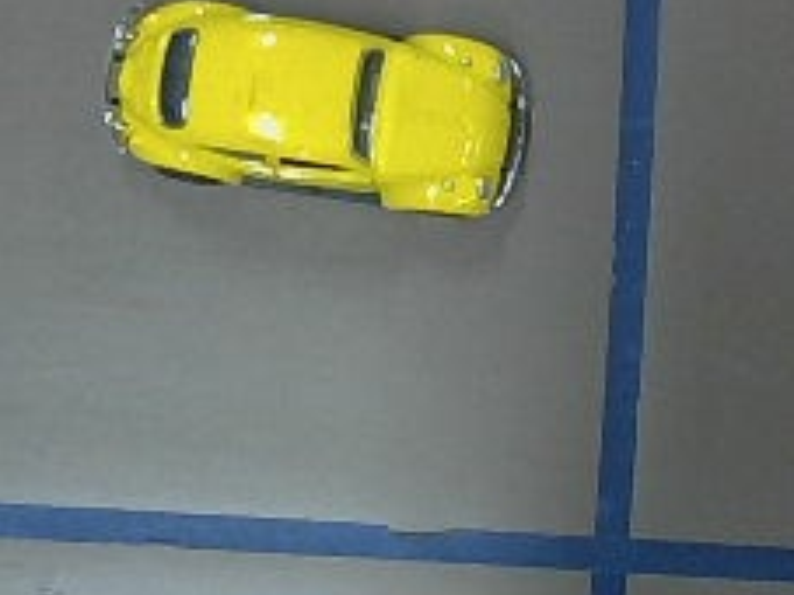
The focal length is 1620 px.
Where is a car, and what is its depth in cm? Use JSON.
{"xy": [232, 96], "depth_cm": 42.8}
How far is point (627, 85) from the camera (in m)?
0.455
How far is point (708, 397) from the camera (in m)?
0.461
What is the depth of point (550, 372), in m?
0.460
